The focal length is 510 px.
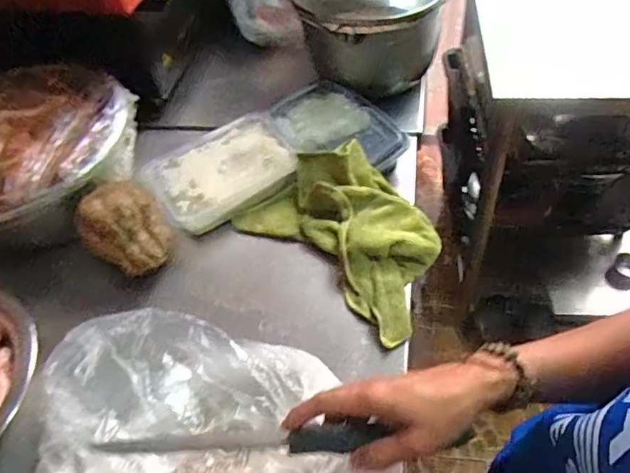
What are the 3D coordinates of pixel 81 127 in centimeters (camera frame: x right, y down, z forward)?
(-29.5, -13.8, 67.4)

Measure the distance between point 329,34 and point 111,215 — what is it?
38.0 cm

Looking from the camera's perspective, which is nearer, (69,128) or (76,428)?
(76,428)

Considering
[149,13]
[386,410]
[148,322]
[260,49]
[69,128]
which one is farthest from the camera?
[260,49]

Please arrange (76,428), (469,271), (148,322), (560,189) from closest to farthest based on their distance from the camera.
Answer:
(76,428) < (148,322) < (560,189) < (469,271)

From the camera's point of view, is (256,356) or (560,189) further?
(560,189)

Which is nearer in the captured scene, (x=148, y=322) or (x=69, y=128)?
(x=148, y=322)

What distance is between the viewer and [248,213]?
70.0 cm

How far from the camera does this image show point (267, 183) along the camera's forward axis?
0.686 m

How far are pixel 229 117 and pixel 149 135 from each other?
0.477ft

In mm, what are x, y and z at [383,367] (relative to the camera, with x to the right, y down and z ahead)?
(73, 139, 546)

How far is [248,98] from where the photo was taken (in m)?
0.887

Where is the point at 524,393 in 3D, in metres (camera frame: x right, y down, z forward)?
(0.150, 0.112, 0.359)

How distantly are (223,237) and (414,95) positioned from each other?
1.308ft

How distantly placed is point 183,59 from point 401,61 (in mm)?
340

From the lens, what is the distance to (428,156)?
1758 mm

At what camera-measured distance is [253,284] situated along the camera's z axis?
64.4 centimetres

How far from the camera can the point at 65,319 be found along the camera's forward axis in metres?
0.664

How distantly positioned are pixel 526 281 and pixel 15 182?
1.332 metres

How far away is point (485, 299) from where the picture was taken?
53.47 inches

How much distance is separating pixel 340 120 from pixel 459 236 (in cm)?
82.0

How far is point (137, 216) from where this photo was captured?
2.022ft

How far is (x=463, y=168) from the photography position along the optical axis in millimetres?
1470
